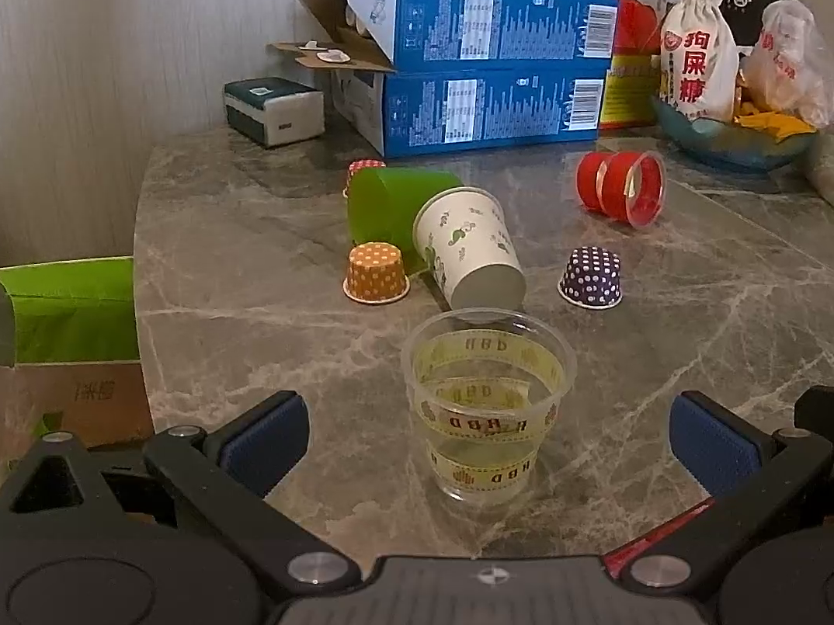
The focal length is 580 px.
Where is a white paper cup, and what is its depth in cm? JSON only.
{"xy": [470, 250], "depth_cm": 38.2}
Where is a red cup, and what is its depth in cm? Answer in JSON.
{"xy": [622, 185], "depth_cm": 51.8}
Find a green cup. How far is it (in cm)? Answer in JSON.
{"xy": [395, 203], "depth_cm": 42.9}
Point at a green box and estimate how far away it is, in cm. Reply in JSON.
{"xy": [53, 320], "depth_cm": 39.7}
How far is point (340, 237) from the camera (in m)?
0.497
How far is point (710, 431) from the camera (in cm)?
11.8
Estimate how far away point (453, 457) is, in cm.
24.9
